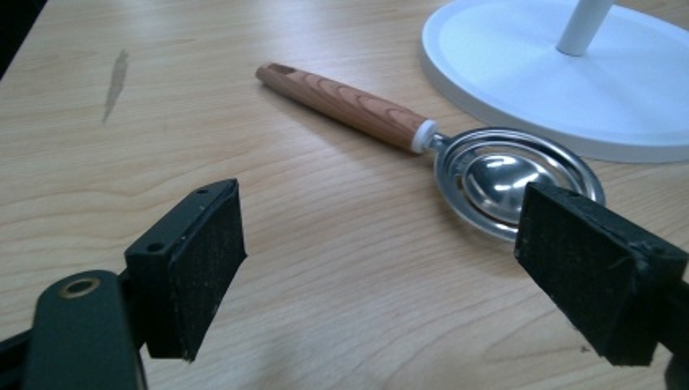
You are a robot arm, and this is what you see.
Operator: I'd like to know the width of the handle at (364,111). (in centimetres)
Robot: 1.9cm wide.
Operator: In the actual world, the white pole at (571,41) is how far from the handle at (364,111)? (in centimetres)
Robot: 16.5cm
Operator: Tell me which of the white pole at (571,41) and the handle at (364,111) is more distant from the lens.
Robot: The white pole is the farther one.
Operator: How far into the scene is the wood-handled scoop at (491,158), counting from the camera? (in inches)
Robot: Roughly 6.7in from the viewpoint.
